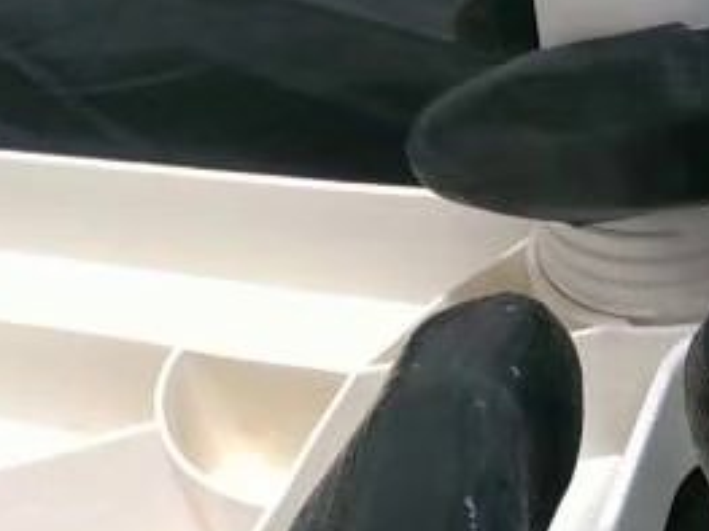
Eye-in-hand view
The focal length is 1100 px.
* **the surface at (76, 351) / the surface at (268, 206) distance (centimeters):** 5.0
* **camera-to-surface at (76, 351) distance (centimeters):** 23.6
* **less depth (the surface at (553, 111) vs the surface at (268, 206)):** surface at (553, 111)
